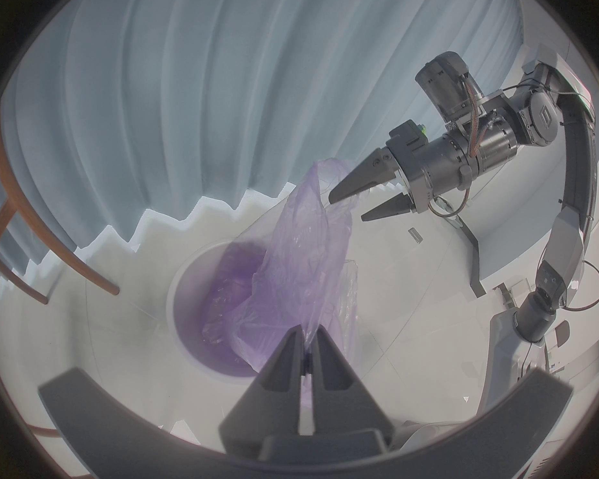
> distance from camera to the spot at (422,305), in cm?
I'd estimate 63.6 centimeters.
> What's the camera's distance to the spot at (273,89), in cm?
Looks like 35.7 centimeters.
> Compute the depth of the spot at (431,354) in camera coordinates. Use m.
0.498 meters or so.
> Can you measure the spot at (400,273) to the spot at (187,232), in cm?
90.0 centimeters or so.
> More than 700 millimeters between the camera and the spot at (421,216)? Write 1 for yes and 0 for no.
1
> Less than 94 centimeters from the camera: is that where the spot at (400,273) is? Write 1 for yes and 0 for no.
1
